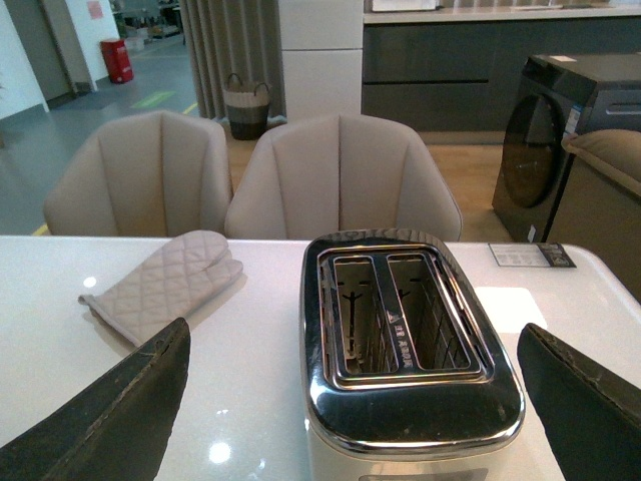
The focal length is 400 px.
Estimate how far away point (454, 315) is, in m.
0.342
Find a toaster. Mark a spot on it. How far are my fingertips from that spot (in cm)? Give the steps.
Where the fingertips would meet: at (352, 334), depth ≈ 10.0 cm
Toaster: at (406, 396), depth ≈ 26.8 cm
Ahead = object depth − fingertip depth = 26.8 − 10.0 = 16.8 cm
Right of the fingertips ≈ 5.0 cm
Down from the fingertips ≈ 7.9 cm
Total distance = √(ahead² + right² + down²) = √(16.8² + 5.0² + 7.9²) = 19.2 cm
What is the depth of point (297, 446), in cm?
43.8
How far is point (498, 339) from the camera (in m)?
0.312
